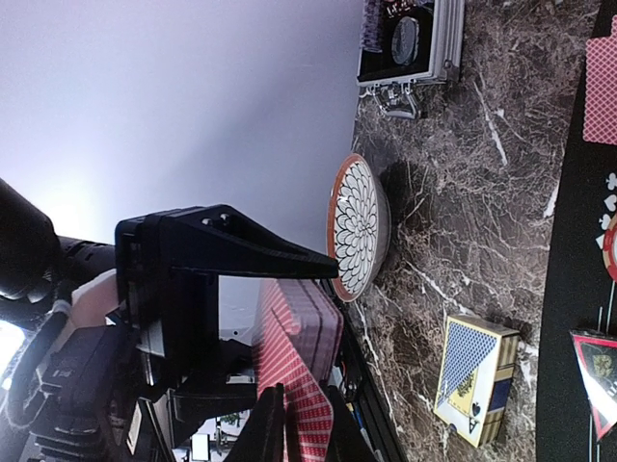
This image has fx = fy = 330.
Does point (78, 416) or point (222, 134) sit farther from the camera?
point (222, 134)
distance camera point (450, 132)
In meters, please.
approximately 0.278 m
What's the z-distance of point (308, 295) from the camera? In meters, please.
approximately 0.125 m
Depth order question: does point (420, 130) come after point (485, 393) going away from the camera? True or false?
true
Work out how far point (402, 251) is from the camera's viewpoint. In meters, please.
approximately 0.371 m
